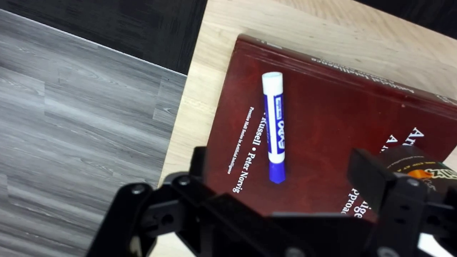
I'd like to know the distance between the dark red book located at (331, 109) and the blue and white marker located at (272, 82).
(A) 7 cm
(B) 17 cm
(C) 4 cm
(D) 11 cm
A

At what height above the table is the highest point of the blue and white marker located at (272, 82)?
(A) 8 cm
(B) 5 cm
B

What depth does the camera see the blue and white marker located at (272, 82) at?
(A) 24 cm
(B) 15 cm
A

